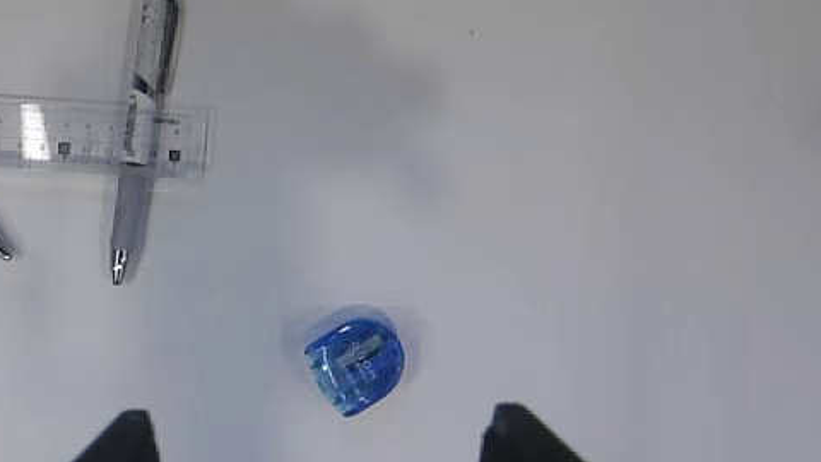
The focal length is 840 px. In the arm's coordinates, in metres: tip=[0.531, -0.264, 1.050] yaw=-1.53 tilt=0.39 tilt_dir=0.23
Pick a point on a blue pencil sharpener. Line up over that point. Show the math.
Blue pencil sharpener: at (358, 360)
Spot straight below the gripper: (348, 287)
Error right in the image: about 0.005 m
Error up in the image: about -0.030 m
Image right, in the arm's axes = (cos(yaw), sin(yaw)) = (cos(-1.53), sin(-1.53)) = (0.041, -0.999)
Image up, in the arm's axes = (-sin(yaw), cos(yaw)) = (0.999, 0.041)
Move = error right * image right + error up * image up = 0.005 * (0.041, -0.999) + (-0.030) * (0.999, 0.041) = (-0.030, -0.006) m
Goal = tip + move = (0.531, -0.264) + (-0.030, -0.006) = (0.501, -0.270) m
Distance to move = sqrt((-0.030)^2 + (-0.006)^2) = 0.031 m
Already lined up (within 0.02 m)? 0.031 >= 0.02, so no
